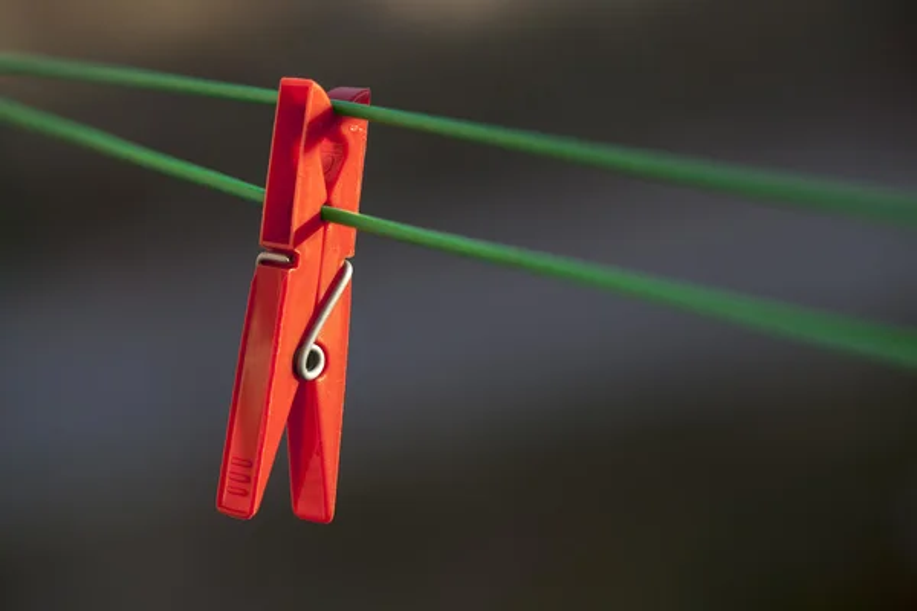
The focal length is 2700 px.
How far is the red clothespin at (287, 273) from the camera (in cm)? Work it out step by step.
Endpoints: (298, 77), (253, 516)
Real size ≈ 7.8 cm
Size in pixels = √((298 - 253)² + (516 - 77)²) = 441 px
Depth = focal length × real size / size in pixels = 2700 × 7.8 / 441 = 47.8 cm
